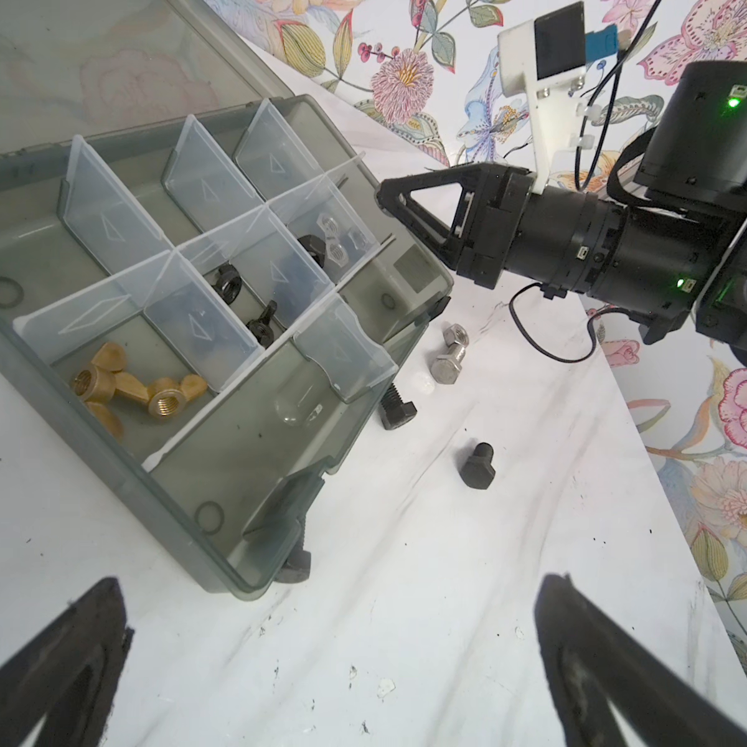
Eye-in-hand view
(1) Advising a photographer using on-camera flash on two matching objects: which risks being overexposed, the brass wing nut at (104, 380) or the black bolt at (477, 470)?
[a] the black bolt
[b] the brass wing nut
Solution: b
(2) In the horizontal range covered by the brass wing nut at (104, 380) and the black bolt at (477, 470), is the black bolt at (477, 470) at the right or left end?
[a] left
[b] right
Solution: b
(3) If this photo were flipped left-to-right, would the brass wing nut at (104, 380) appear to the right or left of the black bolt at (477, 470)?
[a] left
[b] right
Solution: b
